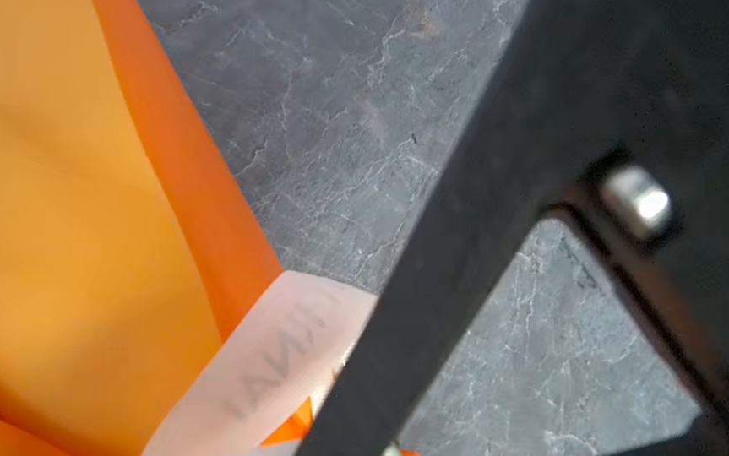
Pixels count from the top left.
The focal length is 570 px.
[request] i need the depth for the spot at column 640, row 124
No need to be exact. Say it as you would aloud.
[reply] Five centimetres.
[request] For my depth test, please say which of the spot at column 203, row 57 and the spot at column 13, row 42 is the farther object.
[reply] The spot at column 203, row 57.
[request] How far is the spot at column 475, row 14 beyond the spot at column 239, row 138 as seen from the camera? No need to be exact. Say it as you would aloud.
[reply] Eight centimetres.
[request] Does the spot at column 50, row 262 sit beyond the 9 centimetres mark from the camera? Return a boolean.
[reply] True
